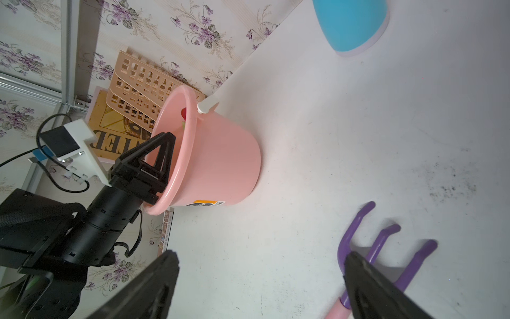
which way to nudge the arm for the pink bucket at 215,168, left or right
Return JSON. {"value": "left"}
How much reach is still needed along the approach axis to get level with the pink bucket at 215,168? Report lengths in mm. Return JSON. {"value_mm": 195}
